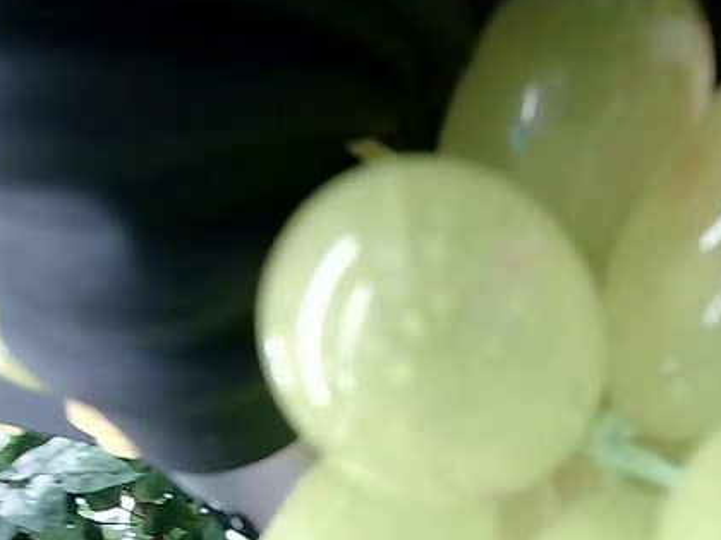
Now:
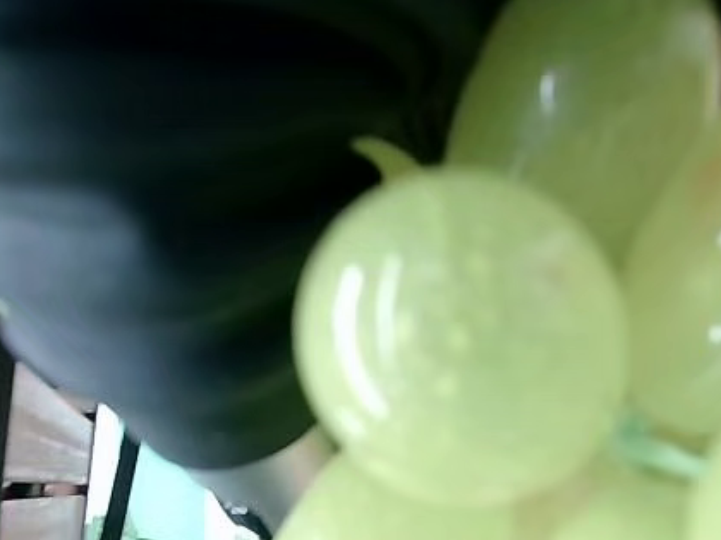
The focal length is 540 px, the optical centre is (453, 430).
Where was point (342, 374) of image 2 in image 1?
moved
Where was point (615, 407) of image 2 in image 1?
moved
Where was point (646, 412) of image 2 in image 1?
moved
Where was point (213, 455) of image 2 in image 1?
on the gripper
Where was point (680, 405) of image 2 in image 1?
moved
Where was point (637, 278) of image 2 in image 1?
moved
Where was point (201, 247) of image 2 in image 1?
on the gripper
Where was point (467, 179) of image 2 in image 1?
moved
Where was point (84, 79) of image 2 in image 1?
on the gripper
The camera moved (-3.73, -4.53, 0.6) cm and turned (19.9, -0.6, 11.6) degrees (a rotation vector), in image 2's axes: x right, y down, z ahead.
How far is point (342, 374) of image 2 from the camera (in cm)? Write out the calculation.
Match in image 1: it moved, so can't triangulate
Estimated depth ≈ 5.5 cm
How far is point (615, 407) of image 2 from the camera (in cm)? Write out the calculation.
Match in image 1: it moved, so can't triangulate
Estimated depth ≈ 5.8 cm
